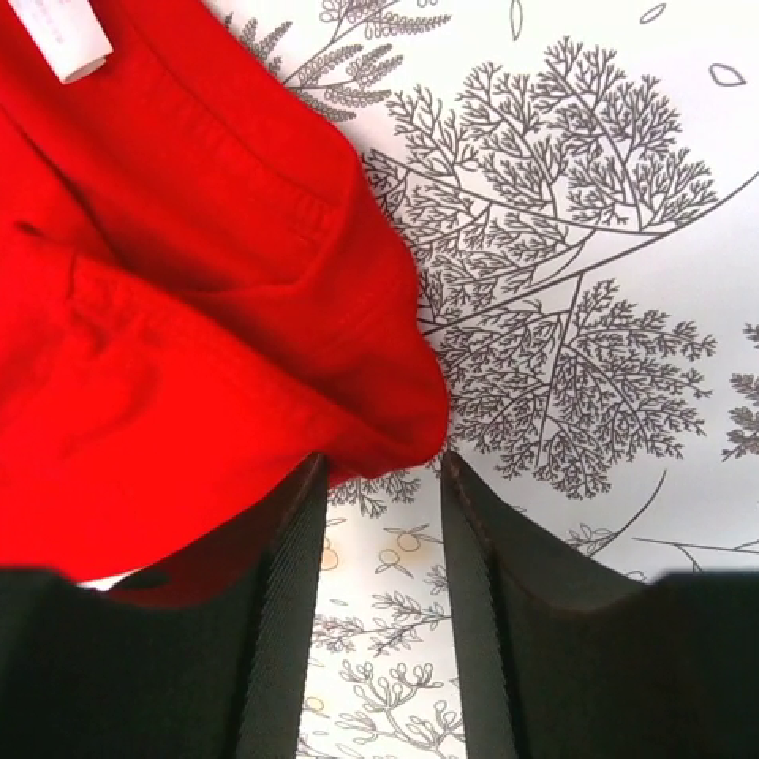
(1) Should the end effector go left or right so it's aligned with the small white label?
Solution: left
(2) Estimate how far the red cloth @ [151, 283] sits to the left or right of the gripper tips. Report lengths in millimetres. A rough figure will do.
Solution: 58 left
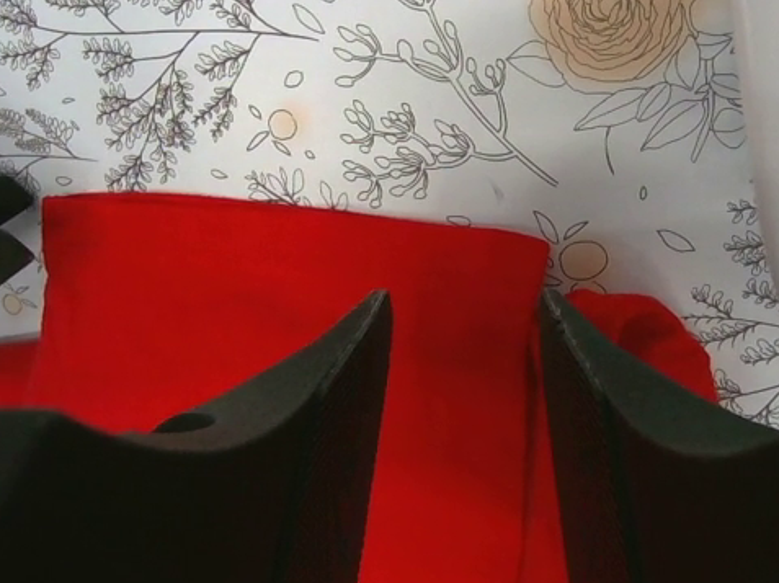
(3) Should the end effector go left or right so it's aligned with the red cloth @ [180, 296]?
Solution: left
